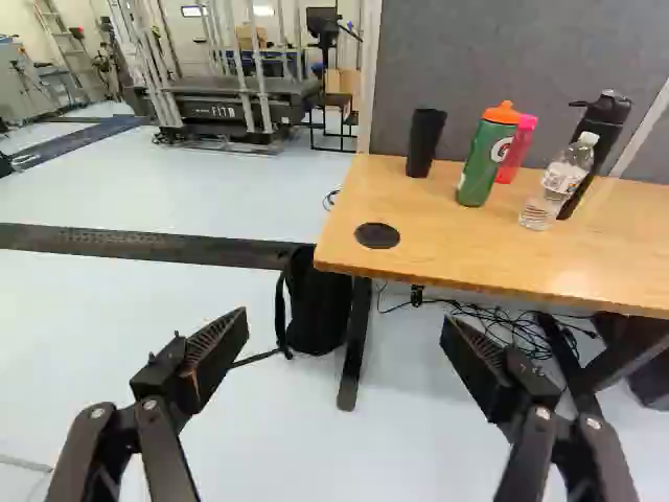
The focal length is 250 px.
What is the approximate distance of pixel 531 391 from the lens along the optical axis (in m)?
0.105

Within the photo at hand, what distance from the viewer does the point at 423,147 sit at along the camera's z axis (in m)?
0.701

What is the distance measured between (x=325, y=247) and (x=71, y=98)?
7.746m

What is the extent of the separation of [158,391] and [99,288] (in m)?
1.792

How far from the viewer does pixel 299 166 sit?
8.761ft

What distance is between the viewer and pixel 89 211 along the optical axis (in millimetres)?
1937

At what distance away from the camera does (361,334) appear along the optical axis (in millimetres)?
1059

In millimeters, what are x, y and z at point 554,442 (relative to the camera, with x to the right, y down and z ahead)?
(83, 71, 94)

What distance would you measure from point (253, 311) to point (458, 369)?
1244 mm

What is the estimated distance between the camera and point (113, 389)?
95.9 cm

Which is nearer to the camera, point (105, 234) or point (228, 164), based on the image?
point (105, 234)

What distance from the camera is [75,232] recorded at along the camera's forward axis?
5.627 ft

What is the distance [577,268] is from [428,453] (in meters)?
0.755

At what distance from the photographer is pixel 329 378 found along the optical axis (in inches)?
40.63

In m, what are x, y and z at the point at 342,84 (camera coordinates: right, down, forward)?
(-0.027, -3.196, 4.453)

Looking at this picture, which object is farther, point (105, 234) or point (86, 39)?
point (86, 39)

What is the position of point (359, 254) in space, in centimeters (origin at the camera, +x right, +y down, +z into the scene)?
(2.9, -1.3, 47.8)

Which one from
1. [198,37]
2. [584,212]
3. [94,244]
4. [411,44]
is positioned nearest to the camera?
[584,212]

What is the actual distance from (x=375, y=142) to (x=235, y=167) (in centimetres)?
218.1

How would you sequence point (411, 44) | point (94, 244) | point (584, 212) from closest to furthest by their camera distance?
point (584, 212) → point (411, 44) → point (94, 244)

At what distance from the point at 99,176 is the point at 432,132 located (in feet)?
10.709

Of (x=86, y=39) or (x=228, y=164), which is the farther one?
(x=86, y=39)

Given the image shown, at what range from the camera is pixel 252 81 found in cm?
267.0
